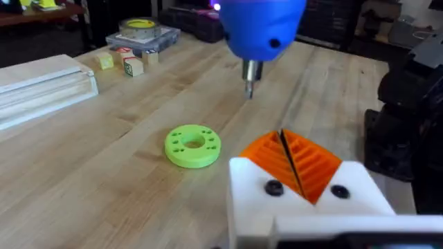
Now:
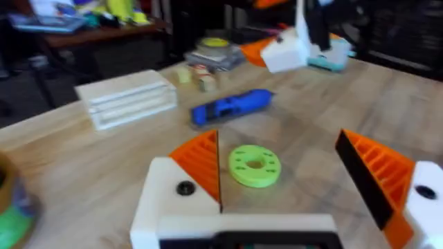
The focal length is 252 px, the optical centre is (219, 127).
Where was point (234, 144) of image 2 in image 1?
[169, 127]
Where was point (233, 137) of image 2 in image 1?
[167, 120]
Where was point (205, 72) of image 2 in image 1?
[131, 55]
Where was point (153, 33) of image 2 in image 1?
[67, 22]
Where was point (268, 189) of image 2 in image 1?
[212, 168]
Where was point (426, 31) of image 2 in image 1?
[334, 13]
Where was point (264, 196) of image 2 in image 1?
[207, 176]
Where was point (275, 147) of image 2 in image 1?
[213, 124]
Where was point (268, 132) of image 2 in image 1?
[205, 111]
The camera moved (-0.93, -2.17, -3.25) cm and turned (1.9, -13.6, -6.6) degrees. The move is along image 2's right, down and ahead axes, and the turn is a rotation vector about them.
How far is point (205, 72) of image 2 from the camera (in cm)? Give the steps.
In image 1: (131, 55)
Lens distortion: small
With the camera's turn undone = (131, 55) rotated by (-1.9, 13.6, 6.6) degrees = (202, 61)
Shift in y = 61 − 72 = -11 px
Pixels from centre = 61 − 127 = -66 px
Depth = (focal length × move down − pixels from centre × move ahead) ÷ shift = (252 × (-2.17) − (-66) × (-3.25)) ÷ (-11) = (-546.84 − 214.5) ÷ (-11) = -761.34 ÷ (-11) = 69.2 cm
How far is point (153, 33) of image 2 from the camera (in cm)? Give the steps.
In image 1: (67, 22)
Lens distortion: small
With the camera's turn undone = (67, 22) rotated by (-1.9, 13.6, 6.6) degrees = (151, 30)
Shift in y = 30 − 33 = -3 px, too small to triangulate
Depth ≈ 378.4 cm
